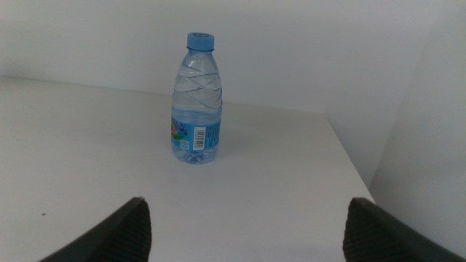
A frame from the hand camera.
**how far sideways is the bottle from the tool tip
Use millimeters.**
left: 52

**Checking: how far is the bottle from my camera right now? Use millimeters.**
414

